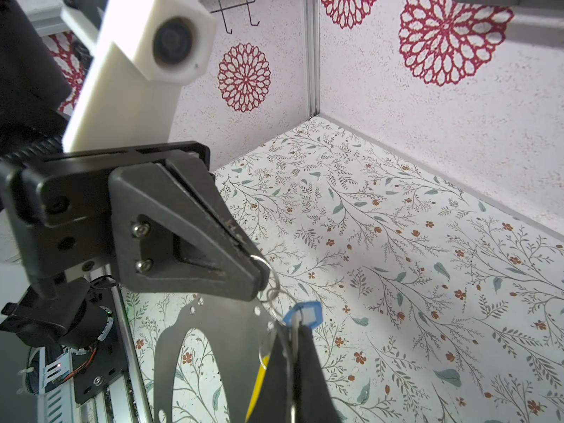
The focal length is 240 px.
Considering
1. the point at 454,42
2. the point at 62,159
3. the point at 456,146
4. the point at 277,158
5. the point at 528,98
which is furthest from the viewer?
the point at 277,158

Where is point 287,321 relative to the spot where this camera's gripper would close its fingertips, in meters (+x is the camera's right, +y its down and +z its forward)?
(-0.002, -0.004, 0.006)

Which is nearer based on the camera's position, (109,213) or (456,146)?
(109,213)

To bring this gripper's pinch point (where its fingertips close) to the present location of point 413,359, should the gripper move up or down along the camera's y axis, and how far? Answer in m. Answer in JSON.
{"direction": "down", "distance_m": 0.156}

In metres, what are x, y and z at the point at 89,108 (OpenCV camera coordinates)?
(-0.085, -0.043, 0.110)

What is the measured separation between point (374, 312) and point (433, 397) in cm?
12.0

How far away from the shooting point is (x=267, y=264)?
11.6 centimetres

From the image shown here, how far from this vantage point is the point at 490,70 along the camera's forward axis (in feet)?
1.385

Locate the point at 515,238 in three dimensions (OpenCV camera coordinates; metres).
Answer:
(0.454, 0.049, 0.433)

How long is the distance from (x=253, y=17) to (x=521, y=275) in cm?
78.9

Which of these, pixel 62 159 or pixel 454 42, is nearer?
pixel 62 159

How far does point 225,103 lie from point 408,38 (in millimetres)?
487

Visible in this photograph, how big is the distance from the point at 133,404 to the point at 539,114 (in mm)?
807

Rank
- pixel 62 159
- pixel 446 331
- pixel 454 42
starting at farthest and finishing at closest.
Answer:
pixel 454 42 → pixel 446 331 → pixel 62 159

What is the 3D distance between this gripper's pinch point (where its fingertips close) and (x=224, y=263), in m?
0.042

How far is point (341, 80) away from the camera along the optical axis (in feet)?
2.357

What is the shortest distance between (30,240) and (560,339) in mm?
584

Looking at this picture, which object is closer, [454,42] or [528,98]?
[528,98]

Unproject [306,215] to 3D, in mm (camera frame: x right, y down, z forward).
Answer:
(59, 8, 545)

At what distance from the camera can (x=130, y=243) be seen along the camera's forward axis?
122mm

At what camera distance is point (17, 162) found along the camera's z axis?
0.099 metres

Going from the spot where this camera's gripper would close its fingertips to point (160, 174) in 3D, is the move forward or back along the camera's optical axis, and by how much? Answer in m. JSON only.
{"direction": "forward", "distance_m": 0.023}

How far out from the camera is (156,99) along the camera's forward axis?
0.416ft

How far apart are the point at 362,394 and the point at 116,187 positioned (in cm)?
37.9

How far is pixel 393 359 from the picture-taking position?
0.346 metres

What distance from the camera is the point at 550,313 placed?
0.349 m

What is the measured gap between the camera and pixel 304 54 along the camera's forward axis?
0.748 metres
